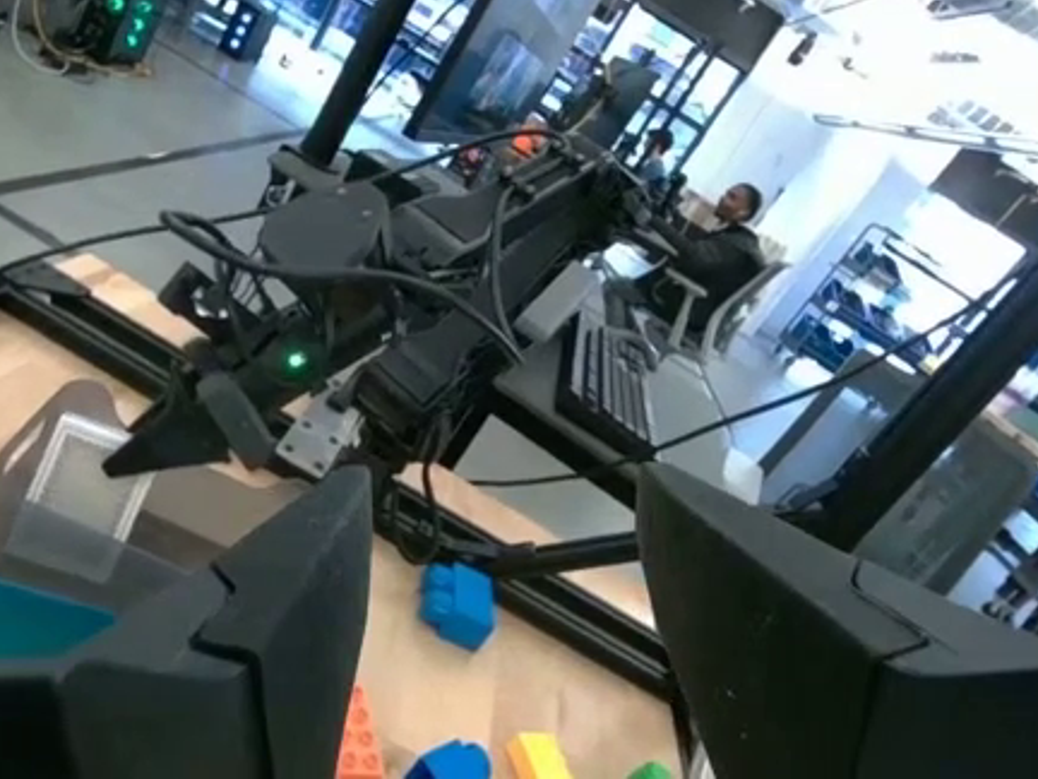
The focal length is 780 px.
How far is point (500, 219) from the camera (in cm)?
55.8
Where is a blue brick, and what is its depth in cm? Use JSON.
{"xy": [460, 590], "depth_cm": 65.1}
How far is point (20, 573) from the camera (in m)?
0.443
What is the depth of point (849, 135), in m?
4.643
